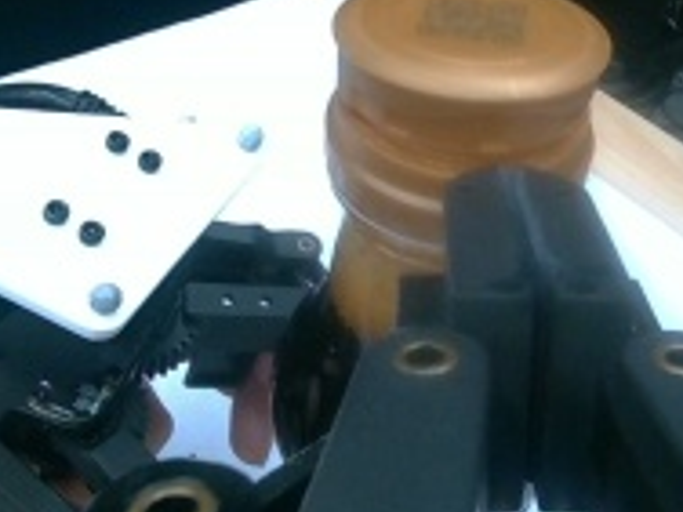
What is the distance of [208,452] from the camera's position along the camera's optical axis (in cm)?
33.1

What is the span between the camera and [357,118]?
11.7 cm

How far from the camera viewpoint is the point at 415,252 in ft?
0.38

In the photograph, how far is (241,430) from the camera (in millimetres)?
240

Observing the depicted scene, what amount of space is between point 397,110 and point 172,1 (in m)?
1.04

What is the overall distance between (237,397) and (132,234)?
0.330ft

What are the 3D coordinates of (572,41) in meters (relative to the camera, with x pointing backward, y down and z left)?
(-0.115, -0.033, -0.035)

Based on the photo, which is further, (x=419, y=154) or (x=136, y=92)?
(x=136, y=92)

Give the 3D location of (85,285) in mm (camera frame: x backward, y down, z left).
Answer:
(-144, 5, 44)

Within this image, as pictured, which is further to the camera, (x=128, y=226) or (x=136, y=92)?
(x=136, y=92)

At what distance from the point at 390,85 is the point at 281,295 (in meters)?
0.11

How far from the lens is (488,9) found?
0.403ft

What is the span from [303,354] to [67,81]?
1.210 ft

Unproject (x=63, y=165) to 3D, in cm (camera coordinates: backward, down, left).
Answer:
(-14.8, -1.6, 4.9)

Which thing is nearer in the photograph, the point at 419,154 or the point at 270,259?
the point at 419,154

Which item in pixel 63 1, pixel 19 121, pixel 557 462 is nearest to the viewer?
pixel 557 462

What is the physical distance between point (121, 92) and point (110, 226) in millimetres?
358

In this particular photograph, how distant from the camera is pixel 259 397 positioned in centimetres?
23.2

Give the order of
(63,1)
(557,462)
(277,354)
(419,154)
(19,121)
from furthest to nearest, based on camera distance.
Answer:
(63,1)
(277,354)
(19,121)
(419,154)
(557,462)

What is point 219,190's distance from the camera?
0.16 metres

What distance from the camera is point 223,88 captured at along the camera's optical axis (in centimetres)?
49.2

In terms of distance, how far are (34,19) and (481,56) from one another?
95.5cm

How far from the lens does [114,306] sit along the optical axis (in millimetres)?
143
